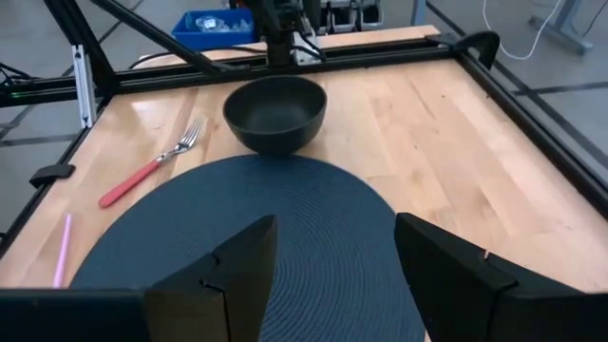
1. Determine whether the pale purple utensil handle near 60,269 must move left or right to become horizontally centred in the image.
right
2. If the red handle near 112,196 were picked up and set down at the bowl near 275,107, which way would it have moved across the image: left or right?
right
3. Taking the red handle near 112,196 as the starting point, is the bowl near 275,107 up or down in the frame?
up
